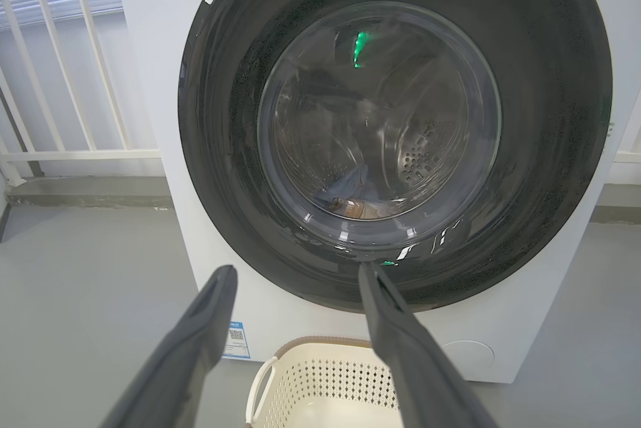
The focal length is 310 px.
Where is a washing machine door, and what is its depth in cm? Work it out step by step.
Pixel: (533, 156)
Opposite edges: (184, 156), (599, 156)
Span in pixels = 599 − 184 = 415 px
Real span ≈ 45.0 cm
Depth = focal length × real span / span in pixels = 310 × 45.0 / 415 = 33.6 cm
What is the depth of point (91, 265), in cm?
91.0
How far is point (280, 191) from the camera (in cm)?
43.3
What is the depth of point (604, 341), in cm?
60.5
